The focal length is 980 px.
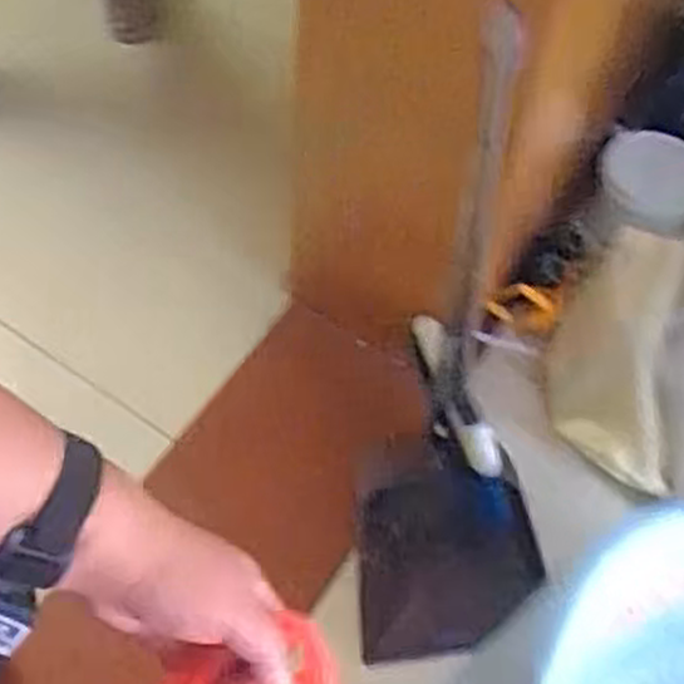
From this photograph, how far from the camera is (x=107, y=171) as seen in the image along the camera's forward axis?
1.637 metres

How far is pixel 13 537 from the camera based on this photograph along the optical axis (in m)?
0.456

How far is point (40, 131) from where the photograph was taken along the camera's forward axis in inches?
66.34

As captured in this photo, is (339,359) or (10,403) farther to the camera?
(339,359)

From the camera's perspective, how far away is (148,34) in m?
1.786

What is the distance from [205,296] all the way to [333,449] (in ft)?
1.048

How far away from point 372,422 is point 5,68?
3.208 ft

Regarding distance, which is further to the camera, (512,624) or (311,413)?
(311,413)

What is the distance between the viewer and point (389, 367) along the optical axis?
1.431 meters

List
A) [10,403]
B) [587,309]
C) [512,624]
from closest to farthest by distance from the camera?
[10,403]
[512,624]
[587,309]

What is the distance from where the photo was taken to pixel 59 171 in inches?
63.00

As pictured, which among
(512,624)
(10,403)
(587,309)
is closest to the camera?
(10,403)

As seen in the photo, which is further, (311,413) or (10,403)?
(311,413)

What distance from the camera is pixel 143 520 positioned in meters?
0.491

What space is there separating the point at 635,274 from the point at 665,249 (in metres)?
0.059

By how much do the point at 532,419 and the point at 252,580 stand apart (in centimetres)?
103.6

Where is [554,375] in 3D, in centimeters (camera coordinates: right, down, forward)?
(30.9, 4.4, 148.3)

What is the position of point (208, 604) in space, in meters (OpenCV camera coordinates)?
(-0.067, 0.127, 0.499)

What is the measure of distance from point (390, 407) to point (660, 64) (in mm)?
832

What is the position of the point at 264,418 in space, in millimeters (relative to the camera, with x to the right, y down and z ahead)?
(-121, 111, 1497)

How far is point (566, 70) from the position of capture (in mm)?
1391

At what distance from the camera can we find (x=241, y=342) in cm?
152.8

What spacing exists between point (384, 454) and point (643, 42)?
90.8cm
